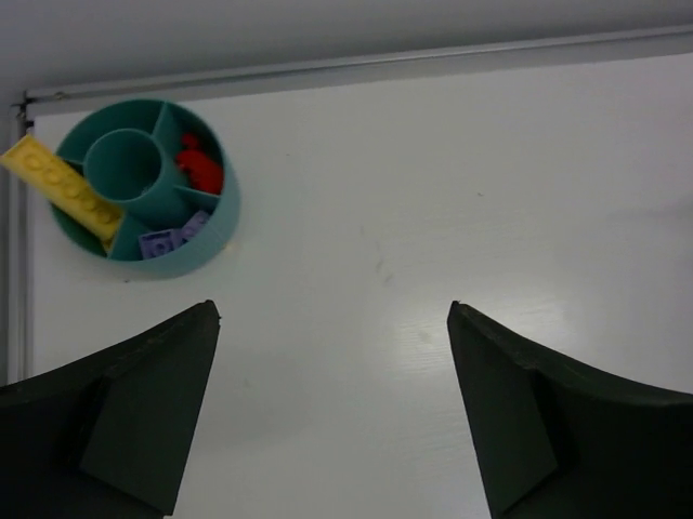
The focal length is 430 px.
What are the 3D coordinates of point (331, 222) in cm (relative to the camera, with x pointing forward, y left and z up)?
(45.3, 2.0, 4.0)

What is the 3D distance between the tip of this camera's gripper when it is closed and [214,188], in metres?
0.28

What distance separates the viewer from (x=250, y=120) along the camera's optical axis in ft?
1.56

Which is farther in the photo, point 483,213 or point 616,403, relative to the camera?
point 483,213

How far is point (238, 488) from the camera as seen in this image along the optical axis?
0.39 meters

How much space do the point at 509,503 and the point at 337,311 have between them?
13.52 inches

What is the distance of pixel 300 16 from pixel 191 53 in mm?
135

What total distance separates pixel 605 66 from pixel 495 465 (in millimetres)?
575

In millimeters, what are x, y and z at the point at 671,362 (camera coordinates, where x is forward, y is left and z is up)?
(437, -334, -107)

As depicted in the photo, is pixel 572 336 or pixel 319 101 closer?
pixel 572 336

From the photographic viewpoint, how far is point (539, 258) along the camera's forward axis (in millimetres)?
455

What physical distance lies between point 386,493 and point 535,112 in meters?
0.45

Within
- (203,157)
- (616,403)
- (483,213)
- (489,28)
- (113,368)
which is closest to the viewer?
(616,403)

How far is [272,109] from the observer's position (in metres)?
0.48

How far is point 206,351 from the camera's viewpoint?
0.13 m

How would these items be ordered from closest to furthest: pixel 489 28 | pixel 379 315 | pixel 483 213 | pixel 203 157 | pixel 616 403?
1. pixel 616 403
2. pixel 203 157
3. pixel 379 315
4. pixel 483 213
5. pixel 489 28

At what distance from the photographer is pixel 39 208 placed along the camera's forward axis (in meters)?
0.44

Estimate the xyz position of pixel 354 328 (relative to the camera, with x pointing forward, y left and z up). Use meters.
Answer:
(0.430, -0.004, -0.069)

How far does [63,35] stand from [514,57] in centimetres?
50.9

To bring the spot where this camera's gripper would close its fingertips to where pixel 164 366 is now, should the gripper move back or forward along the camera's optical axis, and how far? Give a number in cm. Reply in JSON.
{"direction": "back", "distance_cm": 4.6}

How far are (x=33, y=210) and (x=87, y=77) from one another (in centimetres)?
17.2

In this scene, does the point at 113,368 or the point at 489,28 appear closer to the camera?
the point at 113,368

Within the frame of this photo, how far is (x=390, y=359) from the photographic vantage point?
16.72 inches

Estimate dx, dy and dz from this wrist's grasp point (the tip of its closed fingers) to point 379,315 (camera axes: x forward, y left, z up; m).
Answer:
(0.285, -0.036, -0.038)

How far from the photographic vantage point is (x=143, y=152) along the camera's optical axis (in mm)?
373

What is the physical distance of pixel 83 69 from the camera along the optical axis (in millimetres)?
487

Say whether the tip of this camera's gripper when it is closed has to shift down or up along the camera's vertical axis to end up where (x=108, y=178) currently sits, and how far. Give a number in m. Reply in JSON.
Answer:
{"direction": "up", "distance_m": 0.088}
